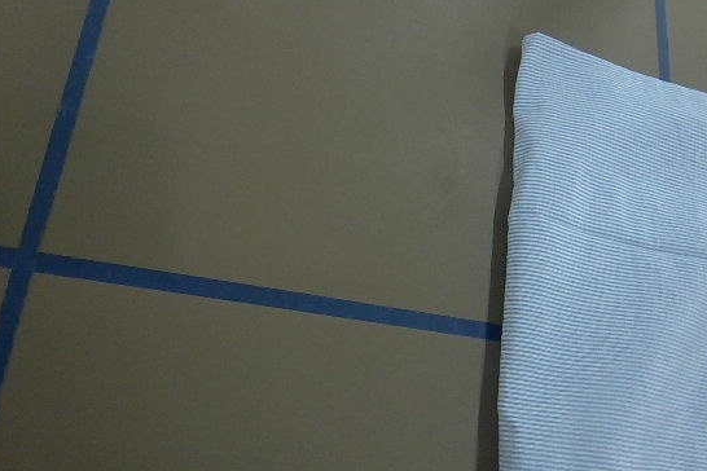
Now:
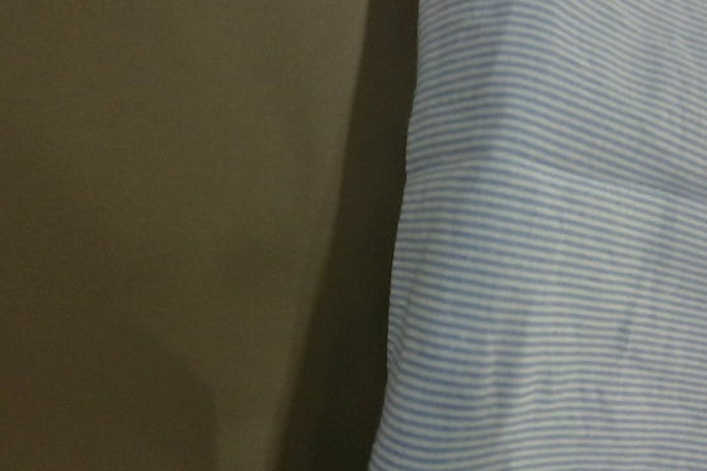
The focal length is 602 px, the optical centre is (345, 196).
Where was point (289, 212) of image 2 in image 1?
out of view
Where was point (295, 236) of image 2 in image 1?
out of view
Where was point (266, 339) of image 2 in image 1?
out of view
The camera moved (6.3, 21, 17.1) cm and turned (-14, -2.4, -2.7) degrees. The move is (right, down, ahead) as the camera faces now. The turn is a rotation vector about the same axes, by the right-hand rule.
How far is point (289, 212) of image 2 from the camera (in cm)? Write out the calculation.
Same point in image 1: out of view, so can't triangulate
Depth by eye ≈ 16.9 cm
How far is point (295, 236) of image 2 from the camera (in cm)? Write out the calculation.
Same point in image 1: out of view, so can't triangulate
Depth by eye ≈ 16.9 cm
